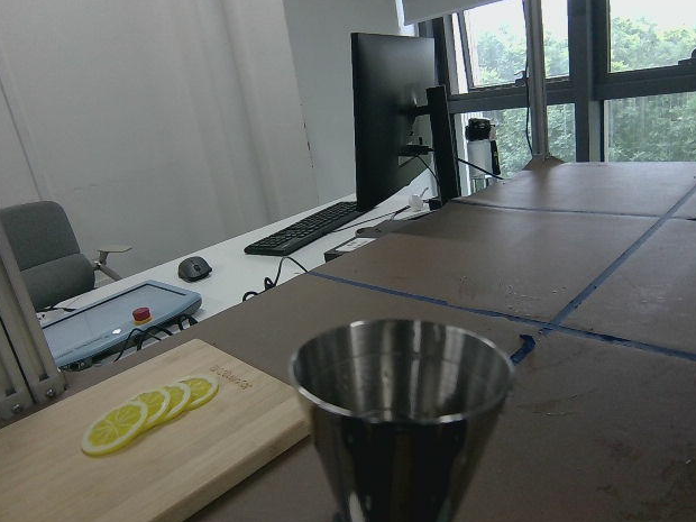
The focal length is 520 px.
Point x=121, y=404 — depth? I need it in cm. From the viewpoint of this photo, point x=121, y=404 is 48.1 cm away.
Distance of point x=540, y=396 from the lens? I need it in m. In this image, the depth of point x=540, y=396 is roughly 0.436 m.
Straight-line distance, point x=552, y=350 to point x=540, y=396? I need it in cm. A string stretched from point x=552, y=350 to point x=540, y=396 would measure 7.8 cm.
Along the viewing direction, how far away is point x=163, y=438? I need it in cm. Point x=163, y=438 is at a depth of 43.8 cm.
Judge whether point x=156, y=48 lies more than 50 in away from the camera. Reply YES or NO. YES
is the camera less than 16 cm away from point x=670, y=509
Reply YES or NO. NO
